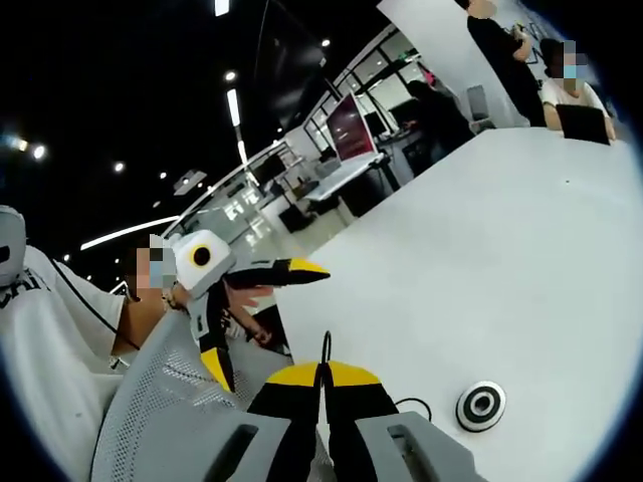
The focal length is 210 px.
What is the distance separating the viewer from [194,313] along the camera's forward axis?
0.212m

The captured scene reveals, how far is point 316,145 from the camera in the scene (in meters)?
5.179

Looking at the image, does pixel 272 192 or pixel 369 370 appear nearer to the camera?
pixel 369 370

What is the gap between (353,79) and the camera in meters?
3.090

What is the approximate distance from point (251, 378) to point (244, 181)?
5.520m

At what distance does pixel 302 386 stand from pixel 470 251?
0.289 meters

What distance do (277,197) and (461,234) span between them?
3893 millimetres

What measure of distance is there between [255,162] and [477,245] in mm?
5901

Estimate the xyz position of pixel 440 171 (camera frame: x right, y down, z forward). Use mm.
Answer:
(369, -271, 558)

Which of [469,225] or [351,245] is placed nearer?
[469,225]

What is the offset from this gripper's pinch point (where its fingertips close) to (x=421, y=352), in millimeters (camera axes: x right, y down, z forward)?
(98, 38, 62)

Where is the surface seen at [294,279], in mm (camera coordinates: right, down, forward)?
(-34, 27, 251)

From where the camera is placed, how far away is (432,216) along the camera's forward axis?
1.262 ft

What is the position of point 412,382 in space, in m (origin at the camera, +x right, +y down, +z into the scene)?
(0.086, 0.121, 0.167)

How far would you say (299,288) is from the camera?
0.451m

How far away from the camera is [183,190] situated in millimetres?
4167

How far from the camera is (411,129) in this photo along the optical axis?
1703 millimetres

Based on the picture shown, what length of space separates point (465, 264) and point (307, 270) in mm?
210

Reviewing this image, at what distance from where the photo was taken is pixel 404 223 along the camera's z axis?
425 mm

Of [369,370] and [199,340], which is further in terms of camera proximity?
[369,370]

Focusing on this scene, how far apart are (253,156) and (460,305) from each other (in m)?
6.002

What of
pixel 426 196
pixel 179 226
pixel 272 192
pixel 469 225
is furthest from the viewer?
pixel 179 226

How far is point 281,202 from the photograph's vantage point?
385.2 centimetres

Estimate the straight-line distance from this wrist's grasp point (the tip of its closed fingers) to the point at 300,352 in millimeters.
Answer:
183

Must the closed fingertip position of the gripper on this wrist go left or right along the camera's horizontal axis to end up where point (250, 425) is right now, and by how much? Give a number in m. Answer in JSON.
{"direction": "left", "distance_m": 0.025}

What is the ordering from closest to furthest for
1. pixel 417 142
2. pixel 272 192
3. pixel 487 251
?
1. pixel 487 251
2. pixel 417 142
3. pixel 272 192

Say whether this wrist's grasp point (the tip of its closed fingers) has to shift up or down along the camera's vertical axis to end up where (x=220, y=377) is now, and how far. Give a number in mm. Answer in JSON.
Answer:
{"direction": "down", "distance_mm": 46}
